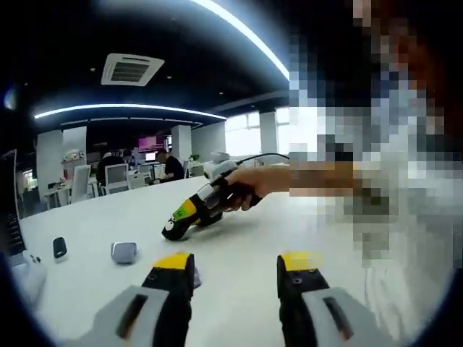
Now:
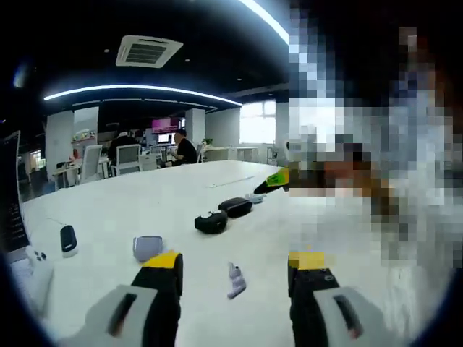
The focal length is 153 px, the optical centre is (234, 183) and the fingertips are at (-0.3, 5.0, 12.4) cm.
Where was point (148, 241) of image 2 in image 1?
[124, 246]
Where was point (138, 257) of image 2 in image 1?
[116, 260]
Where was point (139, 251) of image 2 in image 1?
[116, 255]
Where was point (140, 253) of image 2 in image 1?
[118, 257]
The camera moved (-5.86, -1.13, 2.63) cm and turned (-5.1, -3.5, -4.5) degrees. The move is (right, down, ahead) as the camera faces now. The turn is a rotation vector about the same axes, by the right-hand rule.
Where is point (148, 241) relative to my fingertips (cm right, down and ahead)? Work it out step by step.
Match in image 1: (124, 246)
Lens distortion: too large to triangulate
Depth: about 20.1 cm
Right of the camera: about -13.6 cm
Down from the camera: about 9.0 cm
From the fingertips = (right, down, depth) - fingertips = (-13.6, 9.0, 20.1) - (-0.3, 5.0, 12.4) = (-13.3, 4.0, 7.7) cm
Would the fingertips close on that exact spot? no
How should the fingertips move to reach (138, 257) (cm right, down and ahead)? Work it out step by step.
Match in image 1: (116, 260)
Lens distortion: too large to triangulate
Depth: about 18.1 cm
Right of the camera: about -14.8 cm
Down from the camera: about 11.4 cm
From the fingertips = (right, down, depth) - fingertips = (-14.8, 11.4, 18.1) - (-0.3, 5.0, 12.4) = (-14.5, 6.4, 5.7) cm
Would the fingertips close on that exact spot? no
